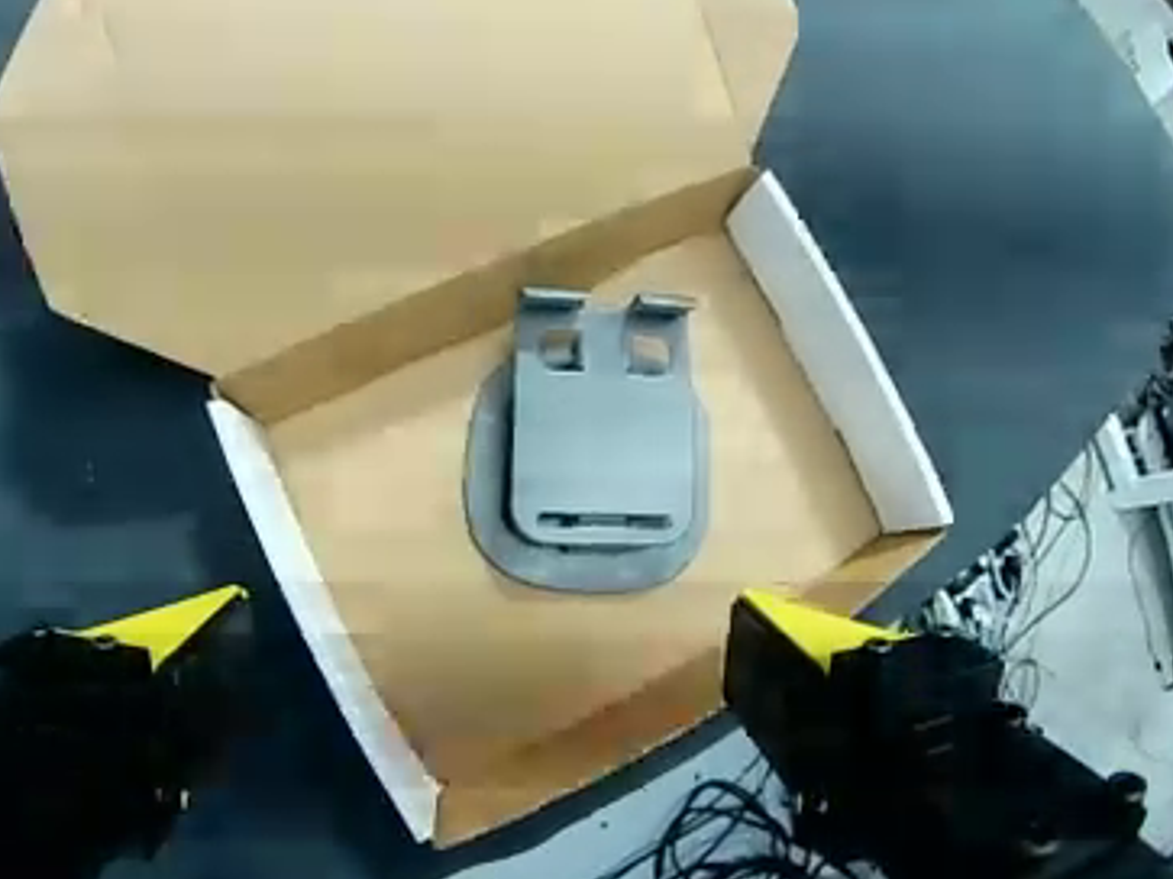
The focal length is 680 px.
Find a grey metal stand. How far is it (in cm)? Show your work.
Location: (586, 454)
Opposite edges: (581, 593), (595, 303)
Apparent size = √((595 - 581)² + (593 - 303)²) = 290 px
Physical size ≈ 9.3 cm
Depth = focal length × physical size / apparent size = 680 × 9.3 / 290 = 21.8 cm
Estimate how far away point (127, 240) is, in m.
0.17
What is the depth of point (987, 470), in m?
0.23
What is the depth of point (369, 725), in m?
0.17
